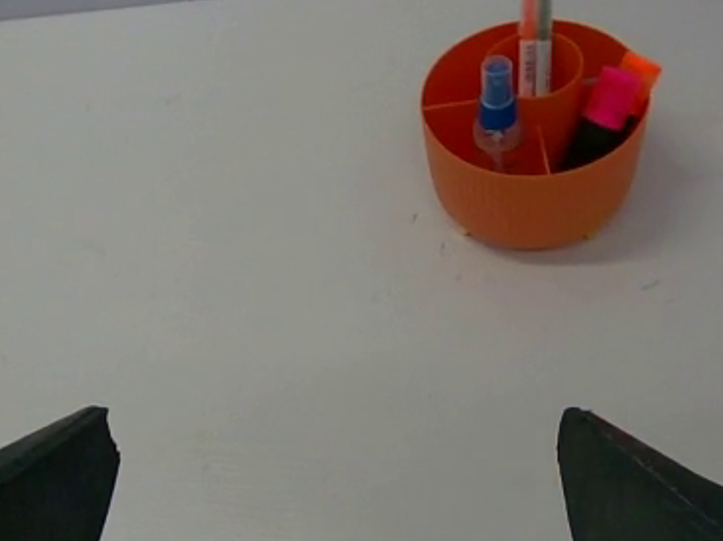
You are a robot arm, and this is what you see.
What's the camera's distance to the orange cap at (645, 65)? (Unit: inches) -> around 19.2 inches
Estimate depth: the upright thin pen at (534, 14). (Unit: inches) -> around 19.7 inches
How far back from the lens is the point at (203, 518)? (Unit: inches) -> around 19.0 inches
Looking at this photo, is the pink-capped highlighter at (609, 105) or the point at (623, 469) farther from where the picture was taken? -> the pink-capped highlighter at (609, 105)
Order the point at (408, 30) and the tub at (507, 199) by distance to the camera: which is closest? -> the tub at (507, 199)
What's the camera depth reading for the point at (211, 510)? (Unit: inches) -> around 19.1 inches
